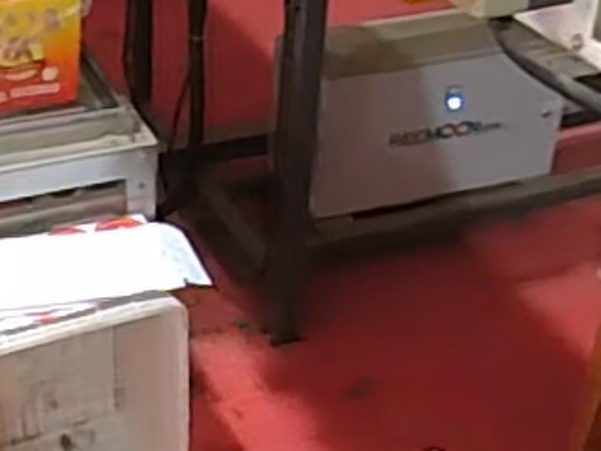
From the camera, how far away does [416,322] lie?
7.569 ft

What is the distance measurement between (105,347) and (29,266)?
0.34 meters

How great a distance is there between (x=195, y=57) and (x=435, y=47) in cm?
51.8

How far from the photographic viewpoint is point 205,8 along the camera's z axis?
89.97 inches

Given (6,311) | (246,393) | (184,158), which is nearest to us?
(6,311)

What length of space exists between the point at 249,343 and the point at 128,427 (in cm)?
41.2

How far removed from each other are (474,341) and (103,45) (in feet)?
3.78

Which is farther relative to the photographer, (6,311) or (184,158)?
(184,158)

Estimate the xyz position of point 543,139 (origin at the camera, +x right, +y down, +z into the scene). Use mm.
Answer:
(572, -204, 2574)

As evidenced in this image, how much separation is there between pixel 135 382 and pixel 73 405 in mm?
156

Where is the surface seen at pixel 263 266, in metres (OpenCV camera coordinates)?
(-0.080, 0.086, 2.326)

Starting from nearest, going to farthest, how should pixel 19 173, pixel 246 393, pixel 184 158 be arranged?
pixel 19 173
pixel 246 393
pixel 184 158

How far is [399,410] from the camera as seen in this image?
223.9 centimetres

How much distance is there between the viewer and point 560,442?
206.2 centimetres

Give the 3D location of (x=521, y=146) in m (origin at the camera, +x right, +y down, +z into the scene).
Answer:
(0.511, -0.183, 2.533)

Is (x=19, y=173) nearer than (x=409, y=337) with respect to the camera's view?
Yes

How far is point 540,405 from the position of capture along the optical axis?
6.894ft

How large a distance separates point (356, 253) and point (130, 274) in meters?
0.86

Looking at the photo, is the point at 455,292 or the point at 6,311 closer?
the point at 6,311

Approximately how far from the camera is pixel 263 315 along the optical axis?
2.37 m

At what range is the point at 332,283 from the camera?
2.45 metres

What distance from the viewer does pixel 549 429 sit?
2062 mm

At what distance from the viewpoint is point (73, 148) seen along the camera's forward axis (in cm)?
178.7
